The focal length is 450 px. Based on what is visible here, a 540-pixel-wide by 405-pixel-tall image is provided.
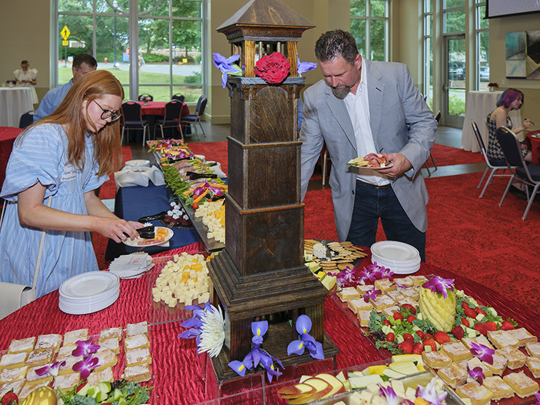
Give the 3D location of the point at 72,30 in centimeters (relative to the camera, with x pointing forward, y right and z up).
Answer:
(1262, -554, 483)

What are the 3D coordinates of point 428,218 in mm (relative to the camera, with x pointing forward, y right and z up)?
(4834, 1712, -177)

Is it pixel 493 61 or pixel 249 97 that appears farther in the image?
pixel 493 61

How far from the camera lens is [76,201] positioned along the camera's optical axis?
1.76 m

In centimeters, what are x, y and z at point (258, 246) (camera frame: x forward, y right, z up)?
(103, -3, -10)

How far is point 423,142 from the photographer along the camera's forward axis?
199cm

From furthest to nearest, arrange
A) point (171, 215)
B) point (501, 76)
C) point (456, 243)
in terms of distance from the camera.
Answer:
point (501, 76) > point (456, 243) > point (171, 215)

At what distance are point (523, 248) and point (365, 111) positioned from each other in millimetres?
2725

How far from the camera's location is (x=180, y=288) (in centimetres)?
142

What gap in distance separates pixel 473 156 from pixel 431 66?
5763 millimetres

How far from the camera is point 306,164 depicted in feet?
6.75

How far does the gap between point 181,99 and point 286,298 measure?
10812 millimetres

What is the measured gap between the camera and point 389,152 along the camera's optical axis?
2129mm

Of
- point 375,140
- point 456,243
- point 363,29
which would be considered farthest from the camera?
point 363,29

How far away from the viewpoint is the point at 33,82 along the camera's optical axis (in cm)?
1166

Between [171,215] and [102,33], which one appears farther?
[102,33]

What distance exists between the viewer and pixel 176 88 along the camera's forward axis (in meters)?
13.7

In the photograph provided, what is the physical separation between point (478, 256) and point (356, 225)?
207 cm

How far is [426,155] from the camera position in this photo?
6.46 feet

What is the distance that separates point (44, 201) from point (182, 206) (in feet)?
3.60

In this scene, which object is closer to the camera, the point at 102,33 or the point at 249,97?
the point at 249,97

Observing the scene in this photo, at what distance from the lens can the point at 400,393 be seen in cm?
82

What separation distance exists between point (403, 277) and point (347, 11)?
36.8 ft
